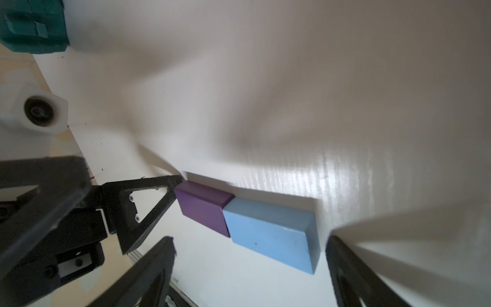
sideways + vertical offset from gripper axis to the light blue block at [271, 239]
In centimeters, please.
1.3 centimetres right / 0.2 centimetres up
